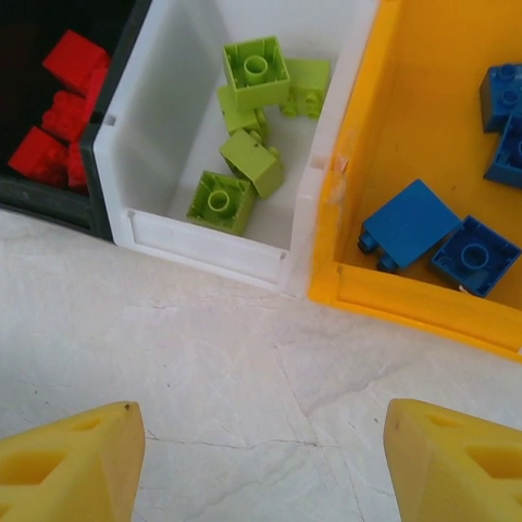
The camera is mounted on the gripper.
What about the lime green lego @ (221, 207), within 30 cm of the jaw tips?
Yep.

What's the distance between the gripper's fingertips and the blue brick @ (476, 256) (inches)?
The gap is 6.8 in.

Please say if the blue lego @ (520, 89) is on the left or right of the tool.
I'd say right.

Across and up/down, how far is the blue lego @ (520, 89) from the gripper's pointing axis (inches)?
To center the blue lego @ (520, 89) on the tool axis, the gripper moves 5.6 in to the right and 2.2 in up.

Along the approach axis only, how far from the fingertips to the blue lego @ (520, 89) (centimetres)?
Roughly 18.4 cm.

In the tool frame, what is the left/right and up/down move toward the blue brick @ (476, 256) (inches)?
It's 4.4 in to the right and 0.8 in down.

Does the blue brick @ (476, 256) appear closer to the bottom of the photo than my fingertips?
Nope.

